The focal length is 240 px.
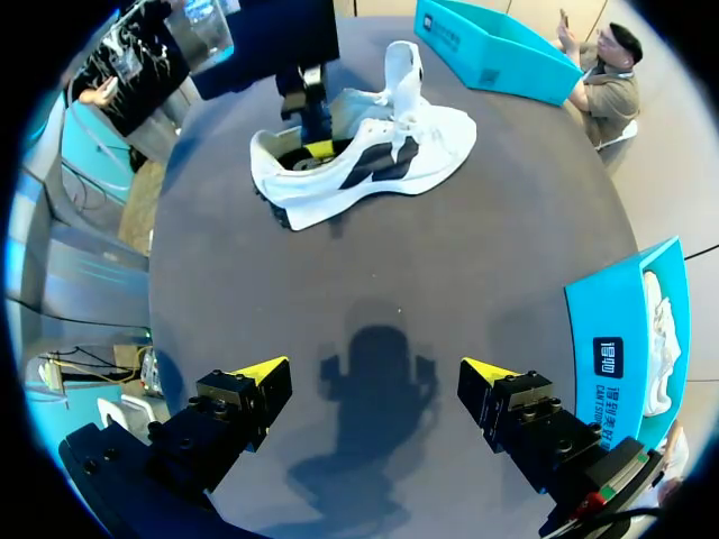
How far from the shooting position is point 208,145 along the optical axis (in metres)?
0.315

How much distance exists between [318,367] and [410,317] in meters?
0.119

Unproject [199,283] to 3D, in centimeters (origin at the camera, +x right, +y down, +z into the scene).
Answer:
(-24.8, 1.0, 26.7)

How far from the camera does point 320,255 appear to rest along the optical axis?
0.273 metres

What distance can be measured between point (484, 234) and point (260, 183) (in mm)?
268

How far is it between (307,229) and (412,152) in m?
0.155

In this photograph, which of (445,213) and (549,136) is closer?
(445,213)

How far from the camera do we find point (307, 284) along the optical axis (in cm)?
26.6

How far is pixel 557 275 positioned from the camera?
26.6cm

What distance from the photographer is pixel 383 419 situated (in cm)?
23.6

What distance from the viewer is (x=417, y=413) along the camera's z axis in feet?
0.778

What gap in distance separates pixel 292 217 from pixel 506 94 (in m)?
0.503

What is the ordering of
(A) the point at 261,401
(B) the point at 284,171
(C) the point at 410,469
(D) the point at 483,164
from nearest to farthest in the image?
(A) the point at 261,401, (B) the point at 284,171, (C) the point at 410,469, (D) the point at 483,164

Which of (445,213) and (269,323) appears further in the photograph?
(445,213)

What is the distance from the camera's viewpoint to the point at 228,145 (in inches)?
12.29

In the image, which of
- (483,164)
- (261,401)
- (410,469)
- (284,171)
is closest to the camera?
(261,401)

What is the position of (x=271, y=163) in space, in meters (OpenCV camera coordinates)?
(-0.098, -0.106, 0.189)

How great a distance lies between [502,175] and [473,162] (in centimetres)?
4.9

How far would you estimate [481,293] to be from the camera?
10.34 inches

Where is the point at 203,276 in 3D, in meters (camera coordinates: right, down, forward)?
(-0.240, 0.001, 0.269)

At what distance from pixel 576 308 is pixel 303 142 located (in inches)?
15.95

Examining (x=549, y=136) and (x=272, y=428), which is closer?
(x=272, y=428)

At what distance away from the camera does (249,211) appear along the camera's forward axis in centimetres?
28.5
